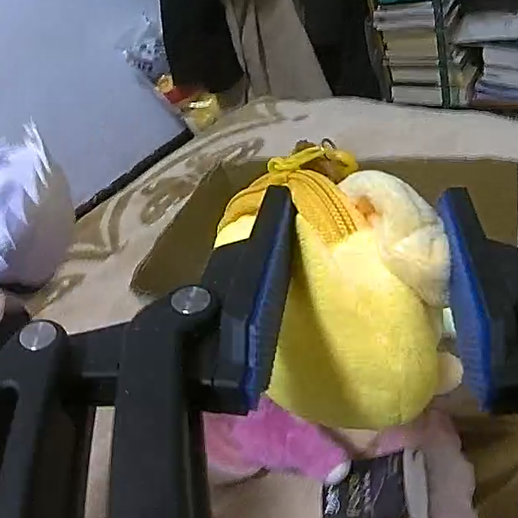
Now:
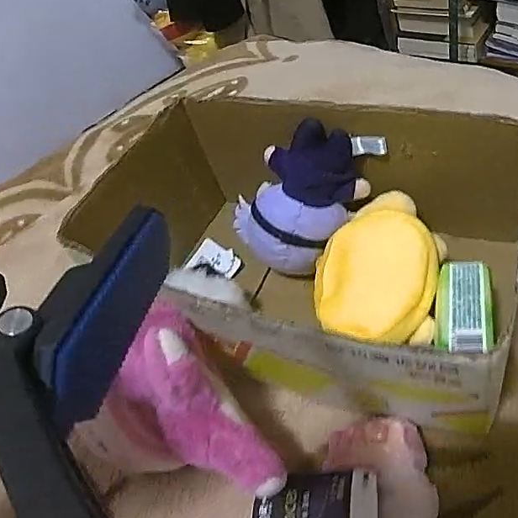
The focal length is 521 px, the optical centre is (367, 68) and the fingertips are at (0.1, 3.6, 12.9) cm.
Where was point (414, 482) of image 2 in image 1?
[453, 458]
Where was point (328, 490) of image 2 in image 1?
[385, 467]
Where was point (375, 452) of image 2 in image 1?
[419, 436]
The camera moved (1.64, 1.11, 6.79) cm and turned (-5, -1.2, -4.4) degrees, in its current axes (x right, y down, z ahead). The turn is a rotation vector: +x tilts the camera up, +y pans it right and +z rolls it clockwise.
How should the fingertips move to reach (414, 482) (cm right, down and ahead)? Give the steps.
In image 1: (453, 458)
Lens distortion: large, but it mostly cancels out here
Without the rotation = (453, 458) rotated by (5, 1.2, 4.4) degrees = (432, 398)
Disparity in y = 398 - 482 = -84 px
Pixels from centre = 398 - 68 = 330 px
Depth = (focal length × move down - pixels from centre × move ahead) / disparity = (521 × 1.11 - 330 × 6.79) / (-84) = (578.31 - 2240.7) / (-84) = -1662.39 / (-84) = 19.8 cm
Right of the camera ≈ 2.4 cm
Down from the camera ≈ 20.6 cm
From the fingertips = (right, down, depth) - fingertips = (2.4, 20.6, 19.8) - (0.1, 3.6, 12.9) = (2.3, 17.0, 6.9) cm
Between the fingers? no
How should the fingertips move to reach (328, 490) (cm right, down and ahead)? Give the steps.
In image 1: (385, 467)
Lens distortion: large, but it mostly cancels out here
Without the rotation = (385, 467) rotated by (5, 1.2, 4.4) degrees = (367, 400)
Disparity in y = 400 - 490 = -90 px
Pixels from centre = 400 - 68 = 332 px
Depth = (focal length × move down - pixels from centre × move ahead) / disparity = (521 × 1.11 - 332 × 6.79) / (-90) = (578.31 - 2254.28) / (-90) = -1675.97 / (-90) = 18.6 cm
Right of the camera ≈ -1.8 cm
Down from the camera ≈ 20.0 cm
From the fingertips = (right, down, depth) - fingertips = (-1.8, 20.0, 18.6) - (0.1, 3.6, 12.9) = (-1.9, 16.4, 5.7) cm
Between the fingers? no
